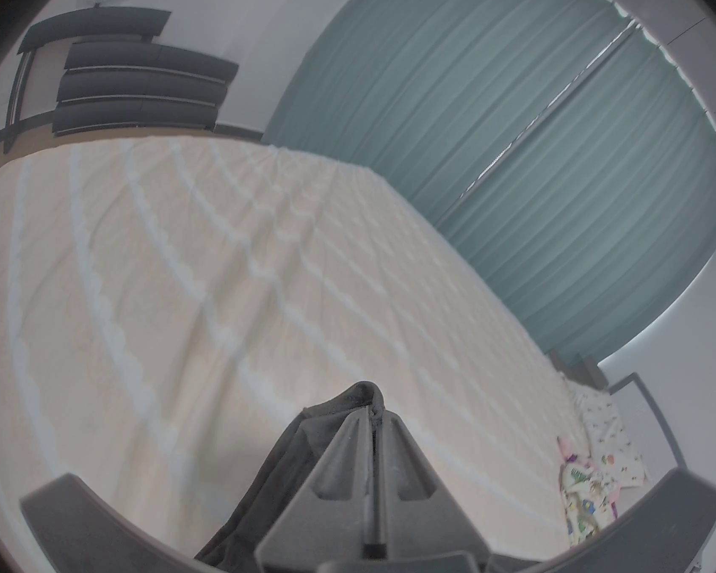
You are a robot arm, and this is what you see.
Operator: From the camera's point of view, is the surface at <445, 347> more than 0.2 metres away?
Options: Yes | No
Robot: Yes
Operator: From the camera's point of view, is the surface at <390, 335> more than 0.5 metres away?
Options: No | Yes
Robot: No
Operator: From the camera's point of view, is the surface at <508, 159> more than 0.7 metres away?
Options: Yes | No
Robot: Yes
